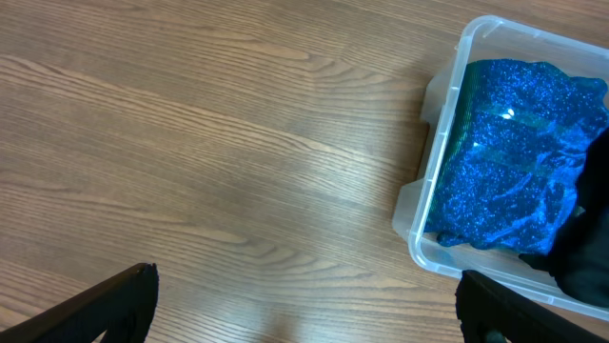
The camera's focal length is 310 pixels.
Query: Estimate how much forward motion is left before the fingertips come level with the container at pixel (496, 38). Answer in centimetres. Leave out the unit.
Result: 29.8
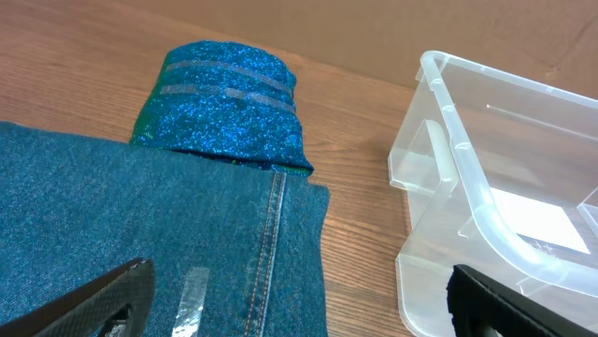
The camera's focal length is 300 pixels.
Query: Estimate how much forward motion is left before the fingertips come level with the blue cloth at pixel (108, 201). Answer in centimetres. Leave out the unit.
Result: 13.2
